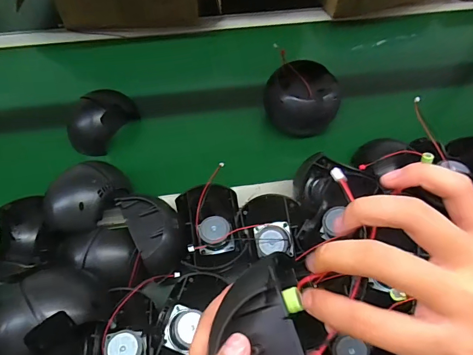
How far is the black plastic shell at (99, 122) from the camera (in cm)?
64.7
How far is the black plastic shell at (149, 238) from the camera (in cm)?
50.9
